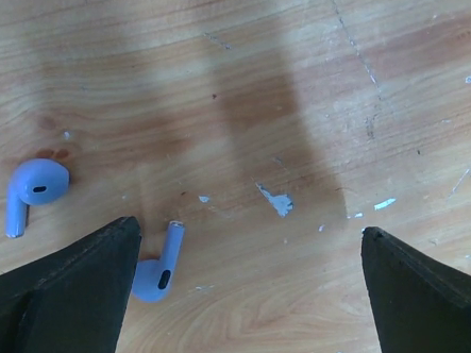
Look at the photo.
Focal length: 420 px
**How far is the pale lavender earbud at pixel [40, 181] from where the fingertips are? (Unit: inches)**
2.8 in

